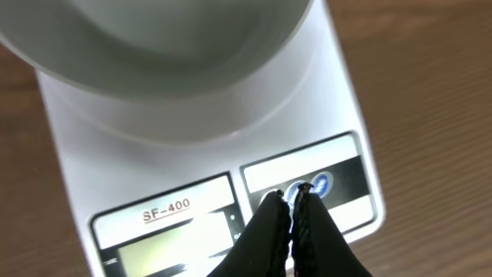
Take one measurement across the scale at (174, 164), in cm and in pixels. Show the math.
Actual size: about 15.3 cm
Opposite edges: (67, 195), (358, 107)
Size in the image = sqrt((358 - 67)^2 + (195 - 107)^2) = 304 px
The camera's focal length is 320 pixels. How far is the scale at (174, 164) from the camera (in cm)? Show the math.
Distance = focal length * actual size / size in the image = 320 * 15.3 / 304 = 16.1 cm
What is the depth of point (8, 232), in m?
0.16
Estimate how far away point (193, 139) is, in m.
0.15
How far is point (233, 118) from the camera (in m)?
0.16
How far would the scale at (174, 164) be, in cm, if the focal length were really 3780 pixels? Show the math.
Distance = focal length * actual size / size in the image = 3780 * 15.3 / 304 = 190.2 cm
